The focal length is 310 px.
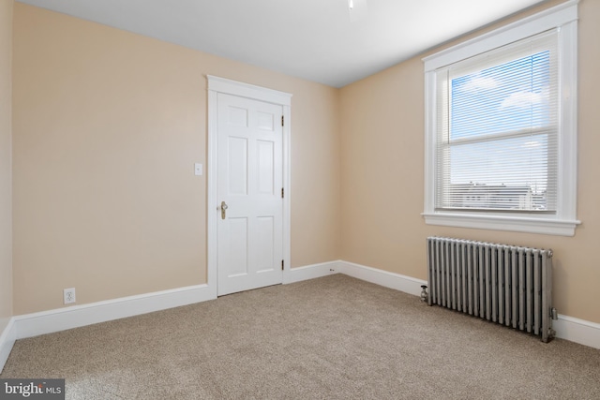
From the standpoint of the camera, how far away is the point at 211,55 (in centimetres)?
336

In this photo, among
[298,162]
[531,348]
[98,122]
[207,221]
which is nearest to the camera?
[531,348]

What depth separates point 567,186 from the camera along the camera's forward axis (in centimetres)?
237

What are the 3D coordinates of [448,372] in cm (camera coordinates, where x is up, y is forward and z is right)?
(-108, 195, 93)

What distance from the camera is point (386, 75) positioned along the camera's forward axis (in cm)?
375

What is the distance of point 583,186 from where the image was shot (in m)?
2.31

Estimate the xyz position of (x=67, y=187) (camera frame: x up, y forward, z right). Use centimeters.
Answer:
(10, 262, -196)

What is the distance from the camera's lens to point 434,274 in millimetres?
3084

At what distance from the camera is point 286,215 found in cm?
398

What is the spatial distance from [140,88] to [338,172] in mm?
2676

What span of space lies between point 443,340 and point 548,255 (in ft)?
3.36

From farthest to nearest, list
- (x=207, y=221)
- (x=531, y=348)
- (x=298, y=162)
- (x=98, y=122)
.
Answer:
(x=298, y=162) → (x=207, y=221) → (x=98, y=122) → (x=531, y=348)

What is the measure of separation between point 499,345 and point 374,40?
9.28ft

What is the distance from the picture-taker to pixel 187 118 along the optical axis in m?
3.22

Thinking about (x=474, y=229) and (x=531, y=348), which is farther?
(x=474, y=229)

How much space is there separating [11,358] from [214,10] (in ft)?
9.66

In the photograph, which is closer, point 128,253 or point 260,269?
point 128,253

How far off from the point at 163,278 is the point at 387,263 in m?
2.51

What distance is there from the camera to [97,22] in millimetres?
2742

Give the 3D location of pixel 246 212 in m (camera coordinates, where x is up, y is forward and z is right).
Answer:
(-0.14, 3.64, -0.63)

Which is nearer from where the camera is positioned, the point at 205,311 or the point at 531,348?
the point at 531,348

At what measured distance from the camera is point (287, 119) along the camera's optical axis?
396cm

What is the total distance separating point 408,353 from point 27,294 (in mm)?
2950
